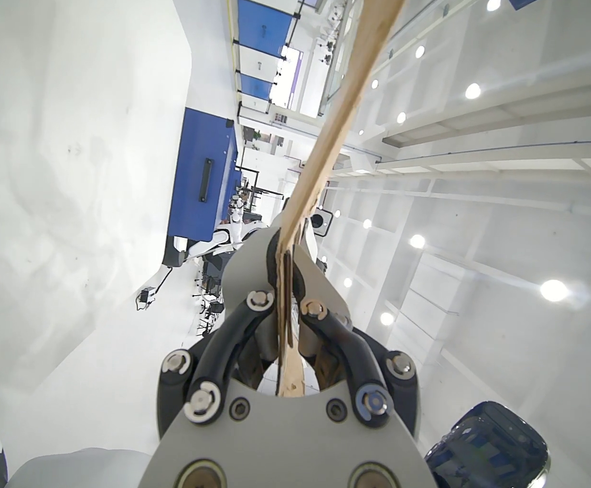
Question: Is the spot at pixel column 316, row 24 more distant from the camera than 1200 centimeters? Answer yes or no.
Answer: no

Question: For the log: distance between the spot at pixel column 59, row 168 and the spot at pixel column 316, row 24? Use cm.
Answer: 663.7 centimeters

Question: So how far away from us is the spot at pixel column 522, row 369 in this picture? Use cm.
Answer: 242.0 centimeters

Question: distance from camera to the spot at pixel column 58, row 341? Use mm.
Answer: 268 millimeters

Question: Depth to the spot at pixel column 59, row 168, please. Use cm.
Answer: 23.1 centimeters

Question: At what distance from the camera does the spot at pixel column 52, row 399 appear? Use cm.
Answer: 123.8 centimeters

